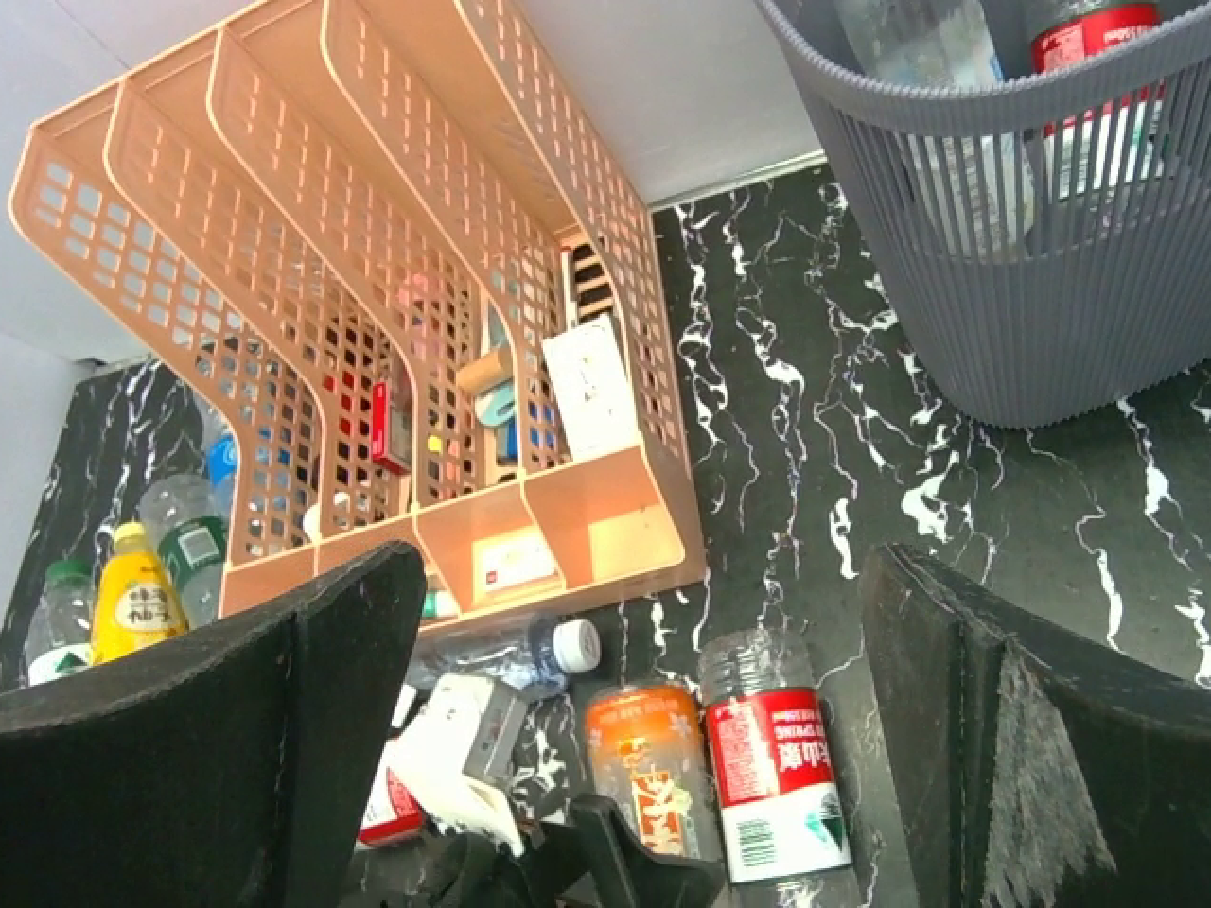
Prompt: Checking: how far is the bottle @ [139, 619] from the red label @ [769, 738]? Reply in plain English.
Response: They're about 21 inches apart.

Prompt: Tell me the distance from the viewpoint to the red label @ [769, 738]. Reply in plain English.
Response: Roughly 17 inches from the viewpoint.

